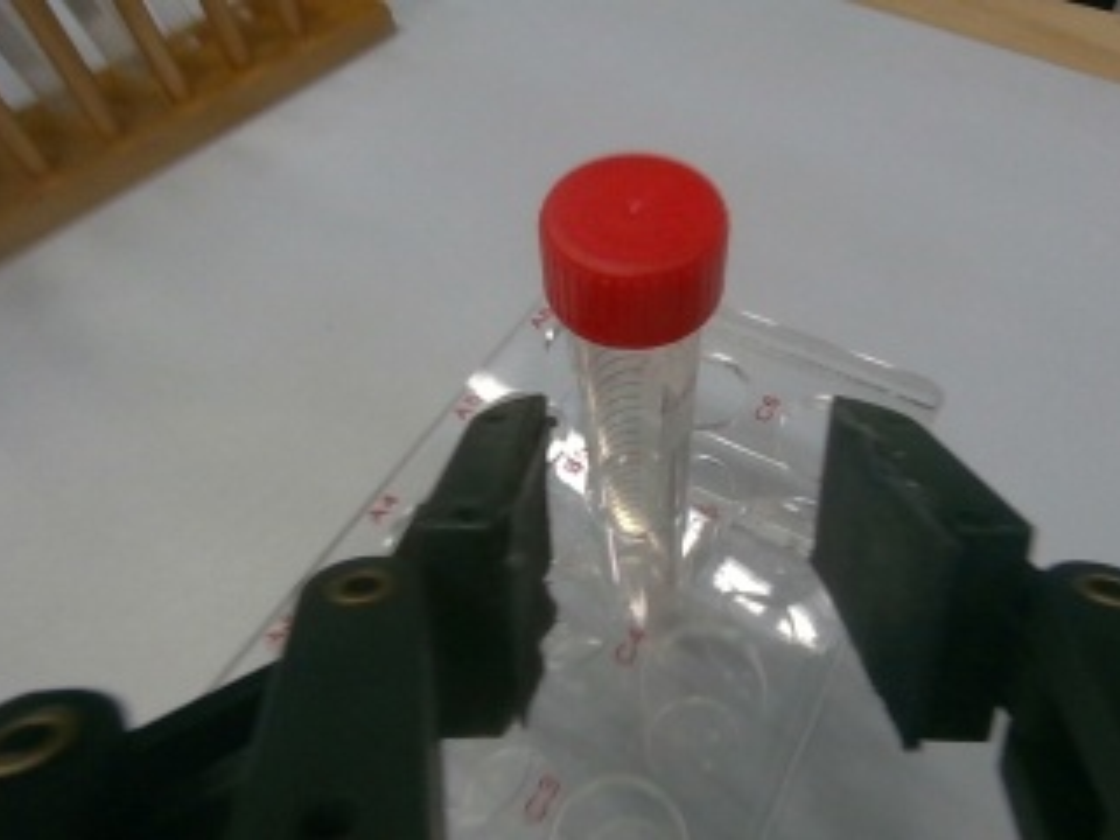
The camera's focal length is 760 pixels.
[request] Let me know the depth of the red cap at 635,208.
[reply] Looks like 3.2 inches.
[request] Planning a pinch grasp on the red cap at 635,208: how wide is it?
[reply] That'd be about 0.7 inches.
